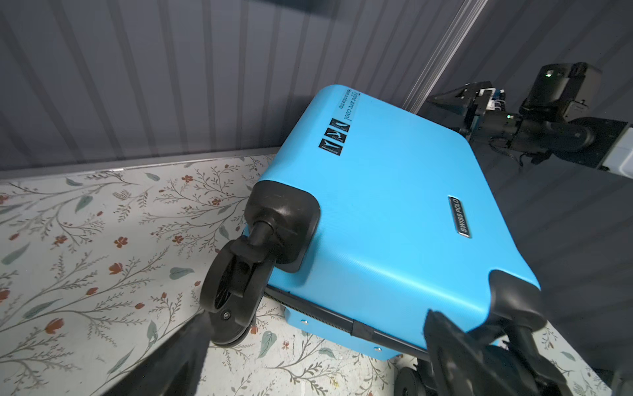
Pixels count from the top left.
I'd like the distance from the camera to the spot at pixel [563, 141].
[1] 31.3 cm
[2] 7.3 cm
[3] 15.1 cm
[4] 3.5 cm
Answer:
1
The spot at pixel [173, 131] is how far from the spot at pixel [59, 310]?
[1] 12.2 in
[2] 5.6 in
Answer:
1
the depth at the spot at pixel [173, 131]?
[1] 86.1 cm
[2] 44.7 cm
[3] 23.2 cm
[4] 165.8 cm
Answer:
2
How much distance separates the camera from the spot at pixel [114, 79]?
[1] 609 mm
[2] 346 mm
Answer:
2
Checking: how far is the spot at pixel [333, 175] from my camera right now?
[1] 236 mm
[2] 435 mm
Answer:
1
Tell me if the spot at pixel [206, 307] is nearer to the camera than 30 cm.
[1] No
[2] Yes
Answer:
2
